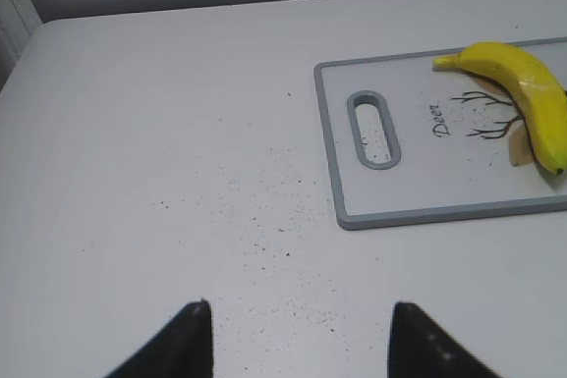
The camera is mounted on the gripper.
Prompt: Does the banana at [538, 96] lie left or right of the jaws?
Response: right

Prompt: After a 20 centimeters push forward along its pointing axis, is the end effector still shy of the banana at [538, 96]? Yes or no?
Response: yes

